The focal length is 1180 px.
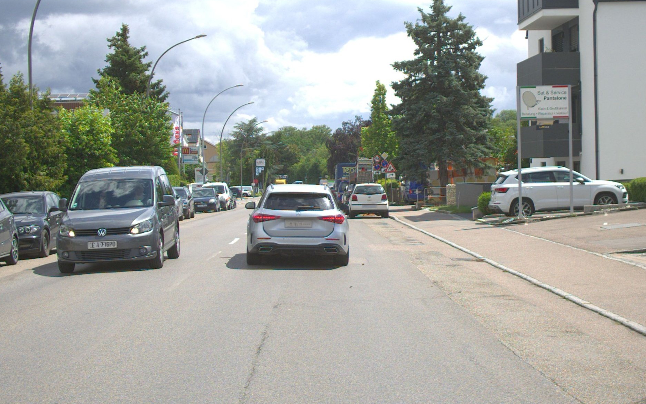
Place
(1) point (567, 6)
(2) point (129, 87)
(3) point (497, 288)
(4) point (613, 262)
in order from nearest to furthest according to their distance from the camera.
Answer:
(3) point (497, 288) < (4) point (613, 262) < (1) point (567, 6) < (2) point (129, 87)

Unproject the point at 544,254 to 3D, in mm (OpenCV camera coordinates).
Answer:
(4358, 1027, 23295)

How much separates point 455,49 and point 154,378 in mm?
57870

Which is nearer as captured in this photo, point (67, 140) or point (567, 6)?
point (67, 140)

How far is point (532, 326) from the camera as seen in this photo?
41.0ft

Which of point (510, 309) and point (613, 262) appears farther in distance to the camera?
point (613, 262)

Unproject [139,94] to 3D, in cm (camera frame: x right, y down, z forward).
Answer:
(-1053, -608, 6783)

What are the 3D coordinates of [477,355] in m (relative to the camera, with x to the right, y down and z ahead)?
(1.36, 1.34, 10.39)

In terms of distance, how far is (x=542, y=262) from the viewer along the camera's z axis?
21528 millimetres

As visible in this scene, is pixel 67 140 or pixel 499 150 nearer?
pixel 67 140

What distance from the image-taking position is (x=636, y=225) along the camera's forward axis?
97.2ft

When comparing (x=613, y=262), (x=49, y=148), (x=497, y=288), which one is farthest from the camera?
(x=49, y=148)

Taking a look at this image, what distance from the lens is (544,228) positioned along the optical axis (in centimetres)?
3279

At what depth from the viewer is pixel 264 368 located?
973 centimetres

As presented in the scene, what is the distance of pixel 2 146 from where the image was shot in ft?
124

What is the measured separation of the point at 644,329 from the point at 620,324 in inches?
21.2

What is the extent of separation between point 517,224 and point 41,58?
16.9 m

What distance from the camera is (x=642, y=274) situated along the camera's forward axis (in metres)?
18.3

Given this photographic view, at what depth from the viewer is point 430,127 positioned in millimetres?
66367

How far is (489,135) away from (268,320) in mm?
51699

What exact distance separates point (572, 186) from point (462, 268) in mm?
17260

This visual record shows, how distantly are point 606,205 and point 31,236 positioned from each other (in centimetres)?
1899

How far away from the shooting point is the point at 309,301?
590 inches
